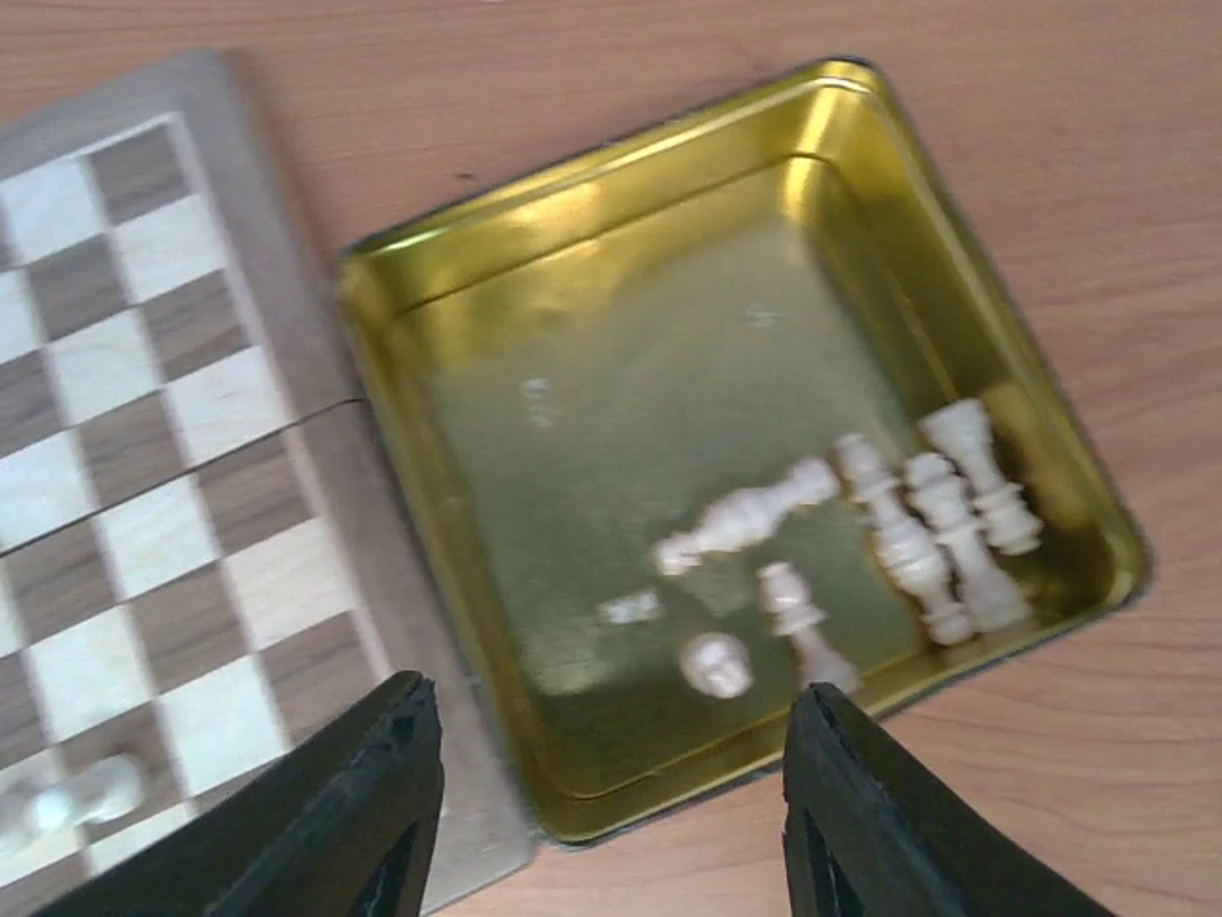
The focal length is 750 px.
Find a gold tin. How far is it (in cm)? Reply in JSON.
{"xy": [631, 230], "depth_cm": 25.9}
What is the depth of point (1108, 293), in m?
0.252
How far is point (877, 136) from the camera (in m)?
0.220
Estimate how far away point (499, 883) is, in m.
0.221
